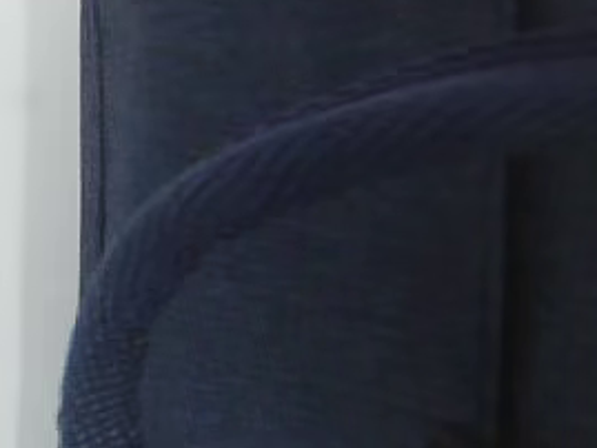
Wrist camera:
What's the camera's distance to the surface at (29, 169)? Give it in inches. Roughly 12.8 in.
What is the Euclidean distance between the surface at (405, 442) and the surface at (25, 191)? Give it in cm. 21.8 cm or so.
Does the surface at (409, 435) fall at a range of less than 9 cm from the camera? no
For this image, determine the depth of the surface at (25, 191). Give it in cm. Roughly 32.5 cm.
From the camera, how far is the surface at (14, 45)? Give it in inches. Around 12.5 in.
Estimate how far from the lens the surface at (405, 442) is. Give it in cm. 13.2 cm, roughly.
